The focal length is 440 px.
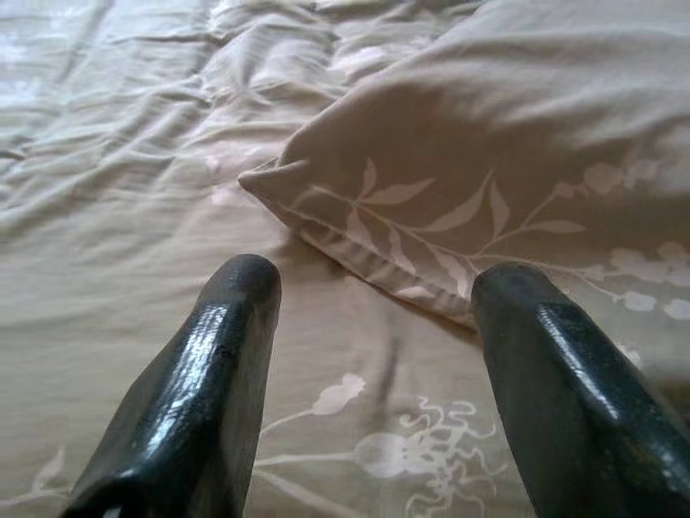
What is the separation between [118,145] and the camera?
39.6cm

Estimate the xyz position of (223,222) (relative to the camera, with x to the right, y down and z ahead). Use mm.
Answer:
(-99, -30, 336)

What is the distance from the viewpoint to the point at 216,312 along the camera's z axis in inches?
2.92

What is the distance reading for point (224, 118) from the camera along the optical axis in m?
0.428

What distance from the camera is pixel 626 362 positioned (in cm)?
6.7

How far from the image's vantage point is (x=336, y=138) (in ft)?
0.995

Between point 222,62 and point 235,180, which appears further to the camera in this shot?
point 222,62

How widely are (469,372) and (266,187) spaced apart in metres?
0.180

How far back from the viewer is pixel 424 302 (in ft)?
0.933

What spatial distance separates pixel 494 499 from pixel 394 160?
21.1 centimetres

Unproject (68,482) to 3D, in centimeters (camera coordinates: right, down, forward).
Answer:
(-14.6, 11.4, 22.2)

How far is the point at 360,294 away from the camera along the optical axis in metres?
0.298

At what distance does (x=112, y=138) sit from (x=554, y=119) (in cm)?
37.6

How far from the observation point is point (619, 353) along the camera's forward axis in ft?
0.223

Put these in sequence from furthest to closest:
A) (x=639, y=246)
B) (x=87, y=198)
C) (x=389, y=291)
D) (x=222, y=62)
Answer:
(x=222, y=62) > (x=87, y=198) > (x=389, y=291) > (x=639, y=246)

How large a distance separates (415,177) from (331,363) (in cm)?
13.5

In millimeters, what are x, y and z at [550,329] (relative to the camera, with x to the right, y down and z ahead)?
(33, 11, 72)

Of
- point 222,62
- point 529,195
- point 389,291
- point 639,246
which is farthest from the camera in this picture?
point 222,62

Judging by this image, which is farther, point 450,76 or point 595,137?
point 450,76

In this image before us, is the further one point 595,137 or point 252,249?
point 252,249

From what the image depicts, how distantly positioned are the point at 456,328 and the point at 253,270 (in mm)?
207

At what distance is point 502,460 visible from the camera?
228 mm

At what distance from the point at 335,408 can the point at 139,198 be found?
23.9 cm
